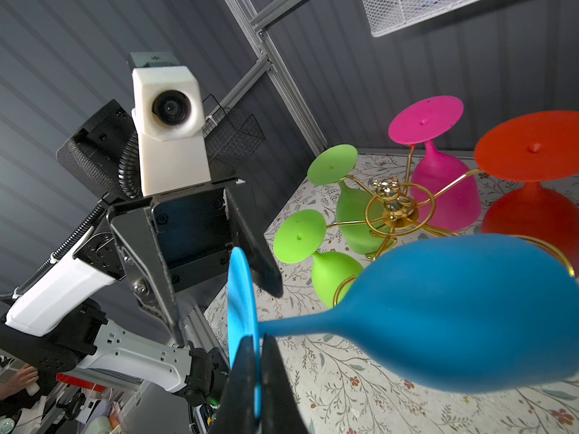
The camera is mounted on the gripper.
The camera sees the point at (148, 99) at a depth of 11.6 centimetres.
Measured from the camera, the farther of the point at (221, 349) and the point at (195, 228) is the point at (221, 349).
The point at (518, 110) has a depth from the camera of 53.1 centimetres.
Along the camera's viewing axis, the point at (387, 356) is 12.6 centimetres out.
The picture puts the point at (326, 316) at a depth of 12.8 centimetres.
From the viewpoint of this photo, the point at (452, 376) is 12.2 centimetres away.
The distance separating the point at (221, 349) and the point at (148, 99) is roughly 68.7 centimetres.
